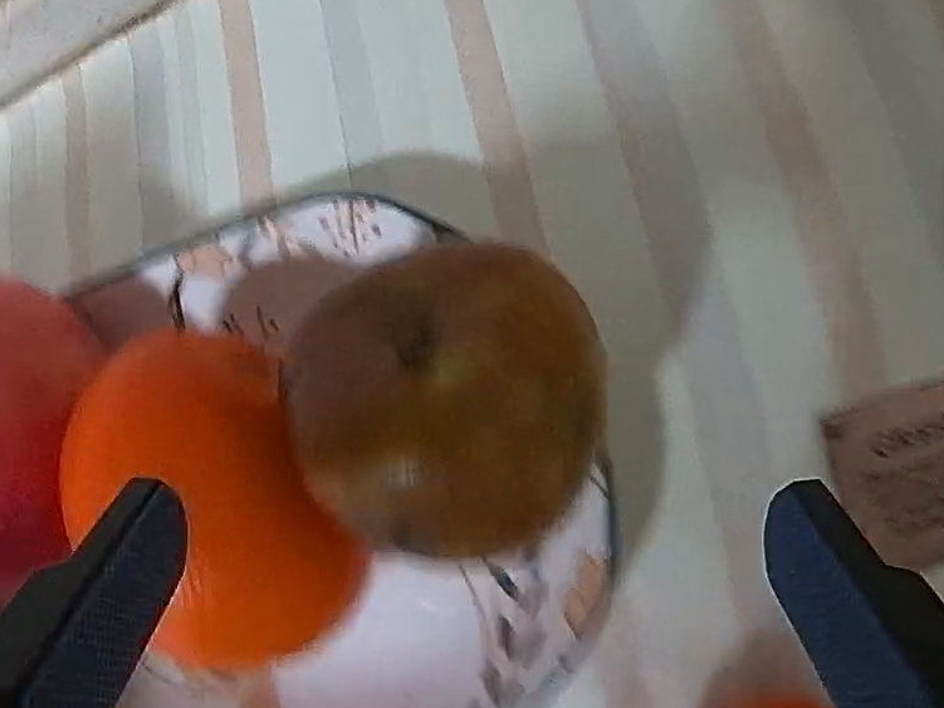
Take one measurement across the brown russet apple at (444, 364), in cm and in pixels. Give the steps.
Real size ~ 5.5 cm
Edges: (444, 244), (444, 557)
Size in pixels = 557 - 244 = 313 px
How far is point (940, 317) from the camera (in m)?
0.172
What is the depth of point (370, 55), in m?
0.238
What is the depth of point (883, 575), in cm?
8.1
